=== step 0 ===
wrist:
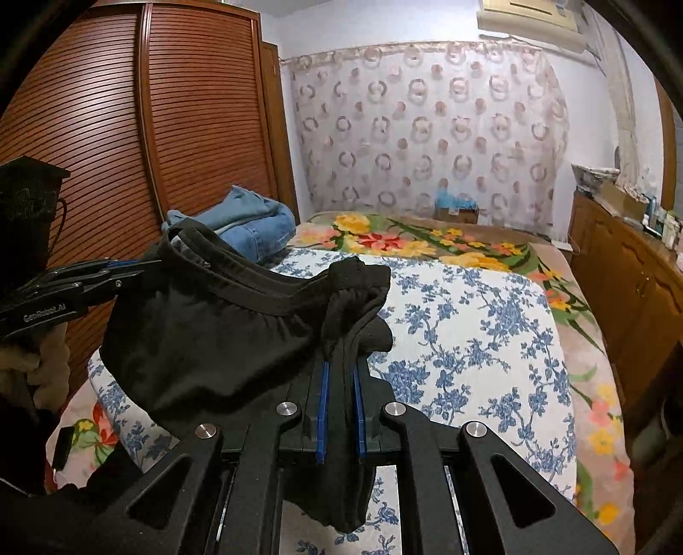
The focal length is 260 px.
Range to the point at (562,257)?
~99 centimeters.
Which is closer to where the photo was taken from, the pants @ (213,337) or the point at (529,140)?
The pants @ (213,337).
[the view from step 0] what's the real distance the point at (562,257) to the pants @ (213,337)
~150 centimeters.
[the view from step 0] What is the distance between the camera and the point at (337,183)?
~221 centimeters.
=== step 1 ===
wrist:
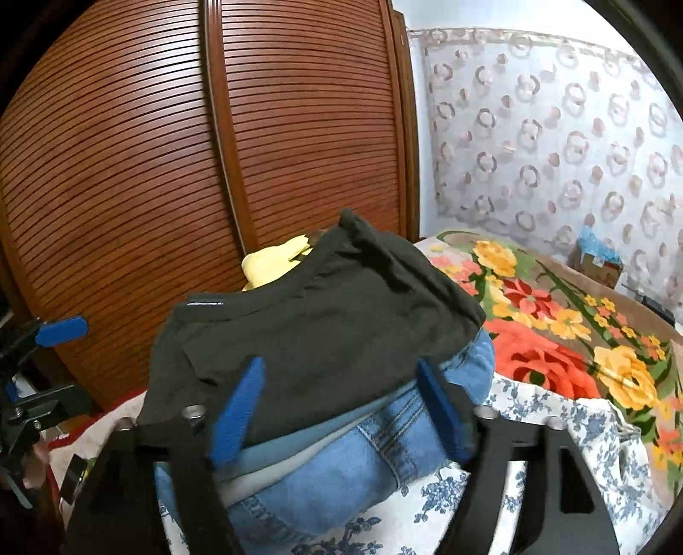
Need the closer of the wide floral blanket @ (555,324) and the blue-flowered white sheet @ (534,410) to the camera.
The blue-flowered white sheet.
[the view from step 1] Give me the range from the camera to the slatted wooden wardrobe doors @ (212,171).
~62 centimeters.
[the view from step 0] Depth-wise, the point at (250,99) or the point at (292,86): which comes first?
The point at (250,99).
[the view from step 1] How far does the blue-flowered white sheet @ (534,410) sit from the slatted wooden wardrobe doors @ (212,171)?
~100 centimeters.
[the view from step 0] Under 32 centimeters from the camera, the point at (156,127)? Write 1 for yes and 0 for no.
0
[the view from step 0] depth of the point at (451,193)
~185 centimeters.
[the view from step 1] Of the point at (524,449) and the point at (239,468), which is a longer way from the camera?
The point at (239,468).
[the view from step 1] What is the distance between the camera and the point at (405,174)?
~106 centimeters.
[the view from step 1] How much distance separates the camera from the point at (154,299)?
~65 centimeters.
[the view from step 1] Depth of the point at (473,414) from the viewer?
~7 centimeters.
